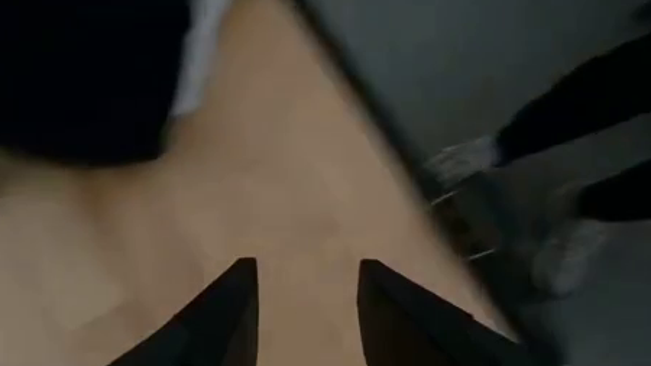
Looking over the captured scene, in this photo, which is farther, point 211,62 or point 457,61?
point 457,61

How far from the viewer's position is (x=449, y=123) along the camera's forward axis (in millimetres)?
1224

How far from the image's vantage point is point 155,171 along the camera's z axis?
0.312 metres

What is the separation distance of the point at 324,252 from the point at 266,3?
0.195 meters

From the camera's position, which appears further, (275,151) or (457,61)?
(457,61)

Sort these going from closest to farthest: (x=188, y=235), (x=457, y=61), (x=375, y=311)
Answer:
(x=375, y=311)
(x=188, y=235)
(x=457, y=61)

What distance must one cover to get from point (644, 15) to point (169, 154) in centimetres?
156.5

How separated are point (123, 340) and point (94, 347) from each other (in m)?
0.018

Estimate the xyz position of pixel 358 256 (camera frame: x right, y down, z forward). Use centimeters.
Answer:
(2.1, 5.0, 31.7)

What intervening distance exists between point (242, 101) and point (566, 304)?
101.3 centimetres

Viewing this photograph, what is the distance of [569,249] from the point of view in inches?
43.22

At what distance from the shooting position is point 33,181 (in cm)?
29.7

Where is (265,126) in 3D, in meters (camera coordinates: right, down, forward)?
(-0.044, -0.040, 0.333)

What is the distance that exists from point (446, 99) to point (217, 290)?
1227 millimetres

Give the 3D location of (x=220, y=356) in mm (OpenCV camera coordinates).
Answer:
(-14, 23, 61)

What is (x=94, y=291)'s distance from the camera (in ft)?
0.929

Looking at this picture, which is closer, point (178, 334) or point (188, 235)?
point (178, 334)

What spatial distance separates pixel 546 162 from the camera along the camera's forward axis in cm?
117.8

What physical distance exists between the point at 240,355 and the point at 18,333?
27.1cm

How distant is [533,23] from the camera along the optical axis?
4.473 feet

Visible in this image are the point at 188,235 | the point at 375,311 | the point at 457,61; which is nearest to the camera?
the point at 375,311

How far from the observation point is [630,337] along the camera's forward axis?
1.088m

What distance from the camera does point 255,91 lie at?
34.0cm
